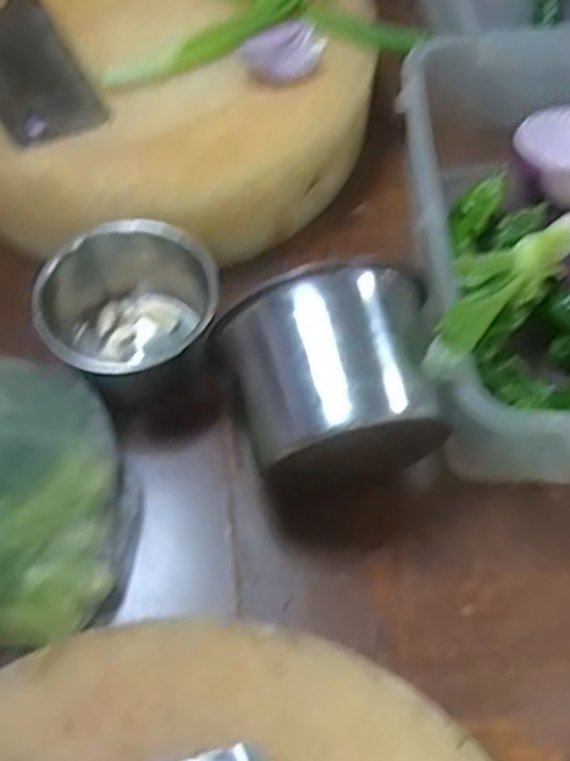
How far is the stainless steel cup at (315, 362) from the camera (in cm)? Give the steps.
Edges: (223, 391), (428, 340)
Actual size ≈ 14.4 cm
Size in the image = √((428 − 223)² + (391 − 340)²) = 211 px
Focal length ≈ 780 px
Distance = focal length × actual size / size in the image = 780 × 14.4 / 211 = 53.2 cm
